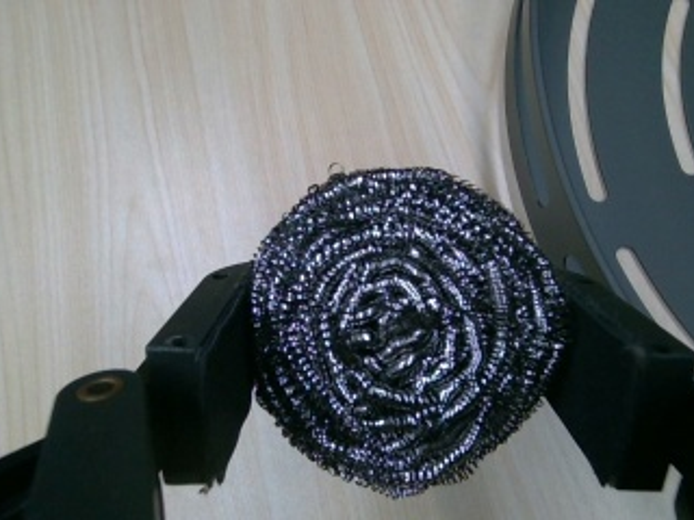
Camera-to-counter at pixel x=159, y=139 range? (Unit: mm) Digits only. 218
How far does the camera sit from the scourer at pixel x=406, y=326? (Unit: mm) Digits only. 66
nearer the camera? the surface at x=230, y=105 or the surface at x=564, y=492 surface at x=564, y=492
How far back from the lens is the rack at pixel x=690, y=163? (Unit: mm) Digits only. 196
Estimate the depth separation of the surface at x=675, y=254 relative to the surface at x=495, y=430. (Unit: mm) Digits only. 119
distance camera the surface at x=623, y=159
(Unit: mm) Digits only. 198
Would you say the surface at x=105, y=211 or the surface at x=463, y=497 is farther from the camera? surface at x=105, y=211
